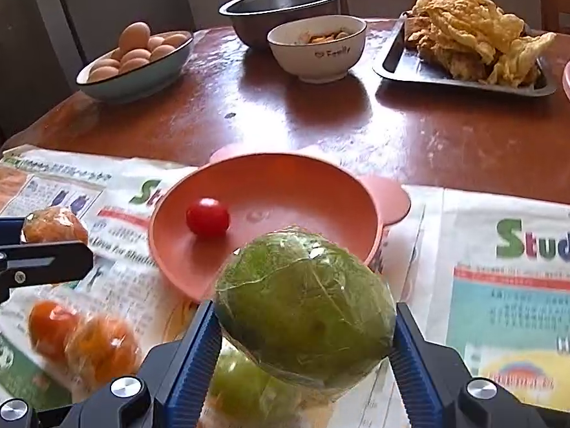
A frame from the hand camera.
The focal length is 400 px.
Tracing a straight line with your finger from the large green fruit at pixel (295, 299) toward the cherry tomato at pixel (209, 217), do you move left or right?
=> Left
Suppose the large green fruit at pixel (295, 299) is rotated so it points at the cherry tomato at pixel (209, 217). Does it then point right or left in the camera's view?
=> Left
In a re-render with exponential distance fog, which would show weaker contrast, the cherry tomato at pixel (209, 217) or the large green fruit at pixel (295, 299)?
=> The cherry tomato
